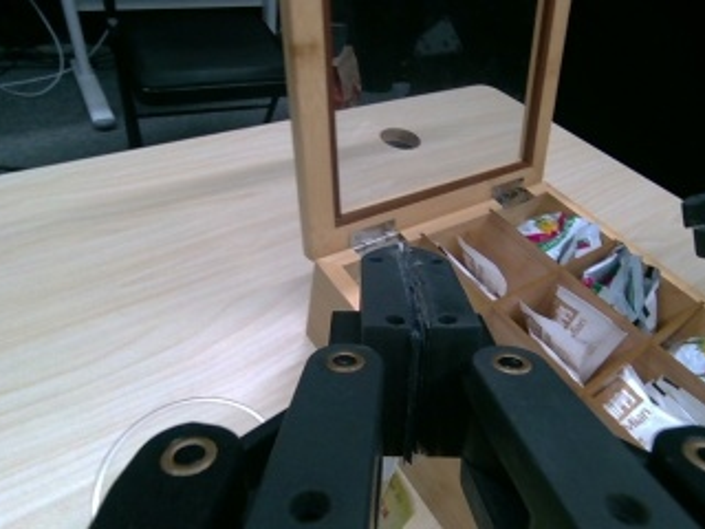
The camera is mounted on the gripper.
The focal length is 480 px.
pixel column 212, row 316 range from camera: 350 mm
pixel column 300, row 331 range from camera: 351 mm
pixel column 349, row 162 range from camera: 301 mm
